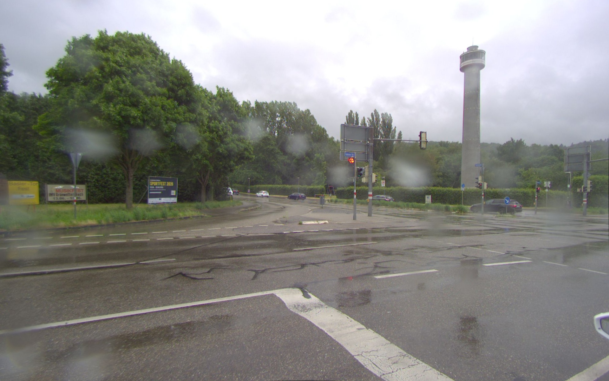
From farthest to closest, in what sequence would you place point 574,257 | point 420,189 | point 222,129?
1. point 420,189
2. point 222,129
3. point 574,257

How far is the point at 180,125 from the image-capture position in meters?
21.0

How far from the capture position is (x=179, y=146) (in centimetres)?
2329

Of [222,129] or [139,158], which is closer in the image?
[139,158]

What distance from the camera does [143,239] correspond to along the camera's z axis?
32.6 feet

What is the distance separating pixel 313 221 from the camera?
598 inches

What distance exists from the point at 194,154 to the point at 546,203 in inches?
1911

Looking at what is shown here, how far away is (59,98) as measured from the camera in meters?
18.2

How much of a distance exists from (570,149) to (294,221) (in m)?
34.4

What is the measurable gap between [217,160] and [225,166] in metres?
3.02

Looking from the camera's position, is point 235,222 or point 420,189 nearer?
point 235,222

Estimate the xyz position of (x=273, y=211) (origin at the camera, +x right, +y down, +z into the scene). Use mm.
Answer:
(-2299, 1267, 21469)

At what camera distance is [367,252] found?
21518 millimetres

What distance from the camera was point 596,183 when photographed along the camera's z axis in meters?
38.7

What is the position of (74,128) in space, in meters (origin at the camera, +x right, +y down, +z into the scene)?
(-14.61, -3.89, 19.65)

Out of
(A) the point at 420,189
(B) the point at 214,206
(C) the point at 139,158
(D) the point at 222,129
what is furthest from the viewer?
(A) the point at 420,189

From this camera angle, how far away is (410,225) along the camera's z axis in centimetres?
1482

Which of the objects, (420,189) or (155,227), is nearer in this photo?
(155,227)

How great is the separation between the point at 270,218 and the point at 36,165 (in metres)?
34.3

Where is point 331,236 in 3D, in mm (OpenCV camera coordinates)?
(829, 1422, 10519)

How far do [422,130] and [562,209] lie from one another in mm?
23013

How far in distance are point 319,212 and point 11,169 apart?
34733 mm

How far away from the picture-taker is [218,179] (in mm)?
47311
